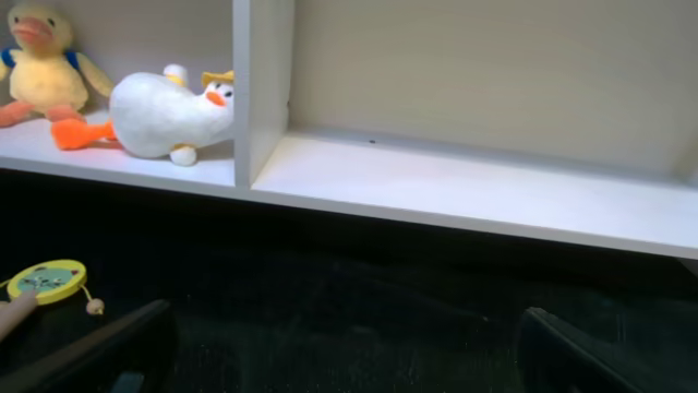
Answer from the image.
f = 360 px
Prompt: What horizontal-and-vertical displacement aligns the gripper with the yellow duck at (45, 66)? Use cm.
Response: 31.8 cm left, 2.4 cm up

Prompt: Along the gripper's pointing direction, would the yellow duck at (45, 66) lie beyond a 14 cm advance? Return a boolean.
Response: True

Prompt: What is the lateral distance, with direction, from the gripper tips to the white plush duck at (170, 121)? Use cm.
Response: 15.7 cm left

Prompt: Need depth of the white plush duck at (170, 121) from the camera. Use cm.
Response: 30.6 cm

